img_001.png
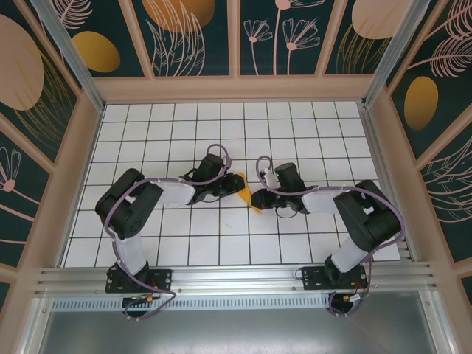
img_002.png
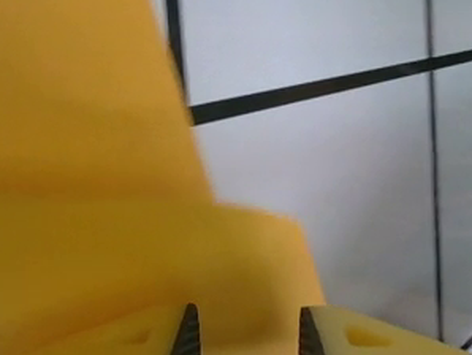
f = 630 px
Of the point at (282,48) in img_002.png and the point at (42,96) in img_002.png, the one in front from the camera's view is the point at (42,96) in img_002.png.
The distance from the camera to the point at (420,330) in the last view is 19.9 cm.
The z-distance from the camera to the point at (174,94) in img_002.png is 11.7 cm.
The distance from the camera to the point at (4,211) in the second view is 9.6 cm.
